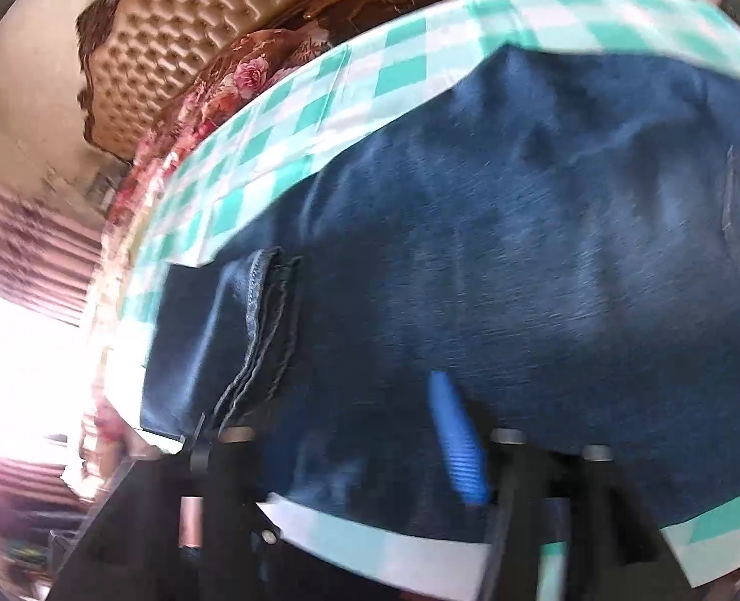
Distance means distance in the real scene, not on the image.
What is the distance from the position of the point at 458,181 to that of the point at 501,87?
0.077 meters

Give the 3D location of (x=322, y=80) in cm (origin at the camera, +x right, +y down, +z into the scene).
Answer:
(-6.2, -28.7, 32.8)

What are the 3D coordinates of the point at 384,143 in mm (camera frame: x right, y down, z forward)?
(10, -105, 188)

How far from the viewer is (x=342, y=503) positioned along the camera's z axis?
14.6 cm

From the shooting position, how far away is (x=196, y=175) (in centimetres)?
49.6

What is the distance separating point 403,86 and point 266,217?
17.2cm

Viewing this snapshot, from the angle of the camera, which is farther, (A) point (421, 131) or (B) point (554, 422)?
(A) point (421, 131)

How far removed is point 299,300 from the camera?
20.2 centimetres

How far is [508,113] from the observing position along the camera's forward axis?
0.145 metres

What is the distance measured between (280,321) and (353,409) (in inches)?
3.03

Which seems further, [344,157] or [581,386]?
[344,157]

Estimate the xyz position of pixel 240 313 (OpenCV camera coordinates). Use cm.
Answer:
(-9.6, 1.0, 21.7)

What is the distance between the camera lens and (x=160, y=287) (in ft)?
1.383

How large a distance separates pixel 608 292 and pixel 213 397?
0.255 meters

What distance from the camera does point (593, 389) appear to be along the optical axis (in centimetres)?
9.8

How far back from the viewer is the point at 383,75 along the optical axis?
0.255m

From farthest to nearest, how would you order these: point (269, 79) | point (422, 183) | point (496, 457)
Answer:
point (269, 79) > point (422, 183) > point (496, 457)

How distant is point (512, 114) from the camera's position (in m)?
0.143

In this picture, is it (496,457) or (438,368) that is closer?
(496,457)

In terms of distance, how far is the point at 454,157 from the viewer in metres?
0.160

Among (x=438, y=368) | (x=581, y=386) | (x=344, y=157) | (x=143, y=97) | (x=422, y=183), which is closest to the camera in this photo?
(x=581, y=386)

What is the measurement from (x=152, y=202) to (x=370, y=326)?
894 mm

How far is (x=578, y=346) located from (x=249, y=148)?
1.425 ft
